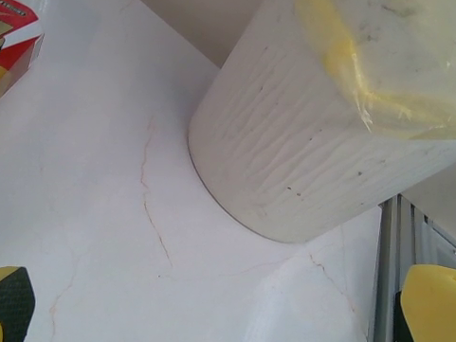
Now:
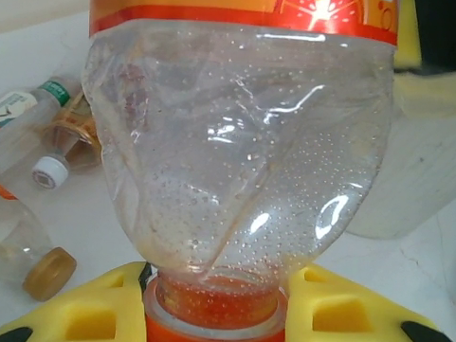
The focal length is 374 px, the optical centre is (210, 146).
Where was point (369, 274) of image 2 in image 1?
[280, 284]
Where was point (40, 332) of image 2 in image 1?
moved
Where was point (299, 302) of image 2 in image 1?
moved
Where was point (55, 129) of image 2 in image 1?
out of view
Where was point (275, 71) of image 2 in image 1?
out of view
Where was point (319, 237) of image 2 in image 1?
moved
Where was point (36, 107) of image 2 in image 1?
out of view
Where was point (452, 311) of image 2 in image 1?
[351, 319]
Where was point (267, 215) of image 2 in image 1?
out of view
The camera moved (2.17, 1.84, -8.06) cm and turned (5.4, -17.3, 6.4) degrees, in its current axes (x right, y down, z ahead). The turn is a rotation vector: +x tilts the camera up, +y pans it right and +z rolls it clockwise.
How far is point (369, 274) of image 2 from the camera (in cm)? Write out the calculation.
Same point in image 1: (280, 284)
Lens distortion: small
With the camera's turn undone = (280, 284) rotated by (-5.4, 17.3, -6.4) degrees = (435, 329)
Shift in x = 435 - 369 = 66 px
Pixels from centre = 435 - 210 = 225 px
Depth = (focal length * move right - pixels from centre * move ahead) / shift = (374 * 2.17 - 225 * (-8.06)) / 66 = (811.58 - (-1813.5)) / 66 = 2625.08 / 66 = 39.8 cm
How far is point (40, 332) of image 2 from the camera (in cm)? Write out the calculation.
Same point in image 1: it moved, so can't triangulate
Depth by eye ~ 5.9 cm
